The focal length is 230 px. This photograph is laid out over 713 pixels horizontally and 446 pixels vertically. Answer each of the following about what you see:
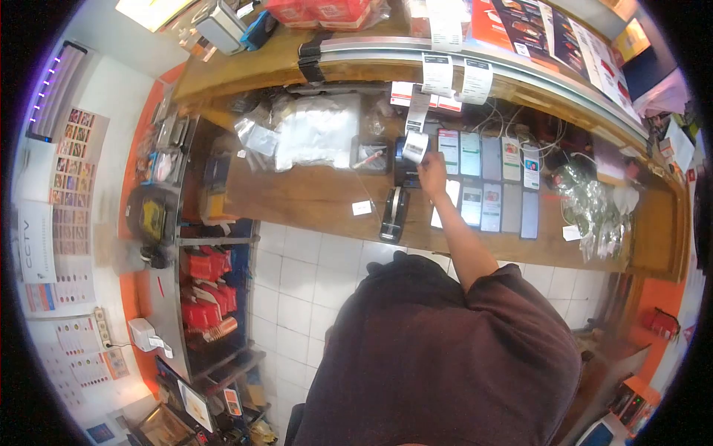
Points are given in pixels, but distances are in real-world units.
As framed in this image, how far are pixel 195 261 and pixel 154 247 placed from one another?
55.6 cm

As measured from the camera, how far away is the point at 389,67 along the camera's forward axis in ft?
1.26

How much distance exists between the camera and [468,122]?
664mm

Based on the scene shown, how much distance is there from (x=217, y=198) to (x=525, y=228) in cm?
200.0

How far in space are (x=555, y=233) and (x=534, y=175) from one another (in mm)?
227

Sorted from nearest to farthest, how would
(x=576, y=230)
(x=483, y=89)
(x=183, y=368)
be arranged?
(x=483, y=89) → (x=576, y=230) → (x=183, y=368)

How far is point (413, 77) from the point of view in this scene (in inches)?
15.77

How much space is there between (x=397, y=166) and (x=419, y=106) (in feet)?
0.67

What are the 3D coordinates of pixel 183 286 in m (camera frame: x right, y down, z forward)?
(-1.427, 0.551, 1.345)

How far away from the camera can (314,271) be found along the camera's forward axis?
5.461ft

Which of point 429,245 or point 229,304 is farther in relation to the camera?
point 229,304

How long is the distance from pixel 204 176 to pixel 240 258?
783mm

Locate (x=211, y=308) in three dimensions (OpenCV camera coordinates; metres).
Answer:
(-1.212, 0.728, 1.441)

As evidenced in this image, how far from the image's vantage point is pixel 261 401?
1.44m

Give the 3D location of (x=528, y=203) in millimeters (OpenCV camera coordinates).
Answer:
(571, -48, 634)

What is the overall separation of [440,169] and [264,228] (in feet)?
5.21

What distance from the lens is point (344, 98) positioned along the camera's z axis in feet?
2.46

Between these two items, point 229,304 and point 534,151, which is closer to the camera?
point 534,151

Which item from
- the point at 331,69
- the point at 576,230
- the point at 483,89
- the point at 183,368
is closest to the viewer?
the point at 483,89

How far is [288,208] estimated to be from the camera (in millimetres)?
816

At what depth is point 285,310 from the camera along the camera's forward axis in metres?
1.69

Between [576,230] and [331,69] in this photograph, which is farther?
[576,230]

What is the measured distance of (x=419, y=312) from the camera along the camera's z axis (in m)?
0.30
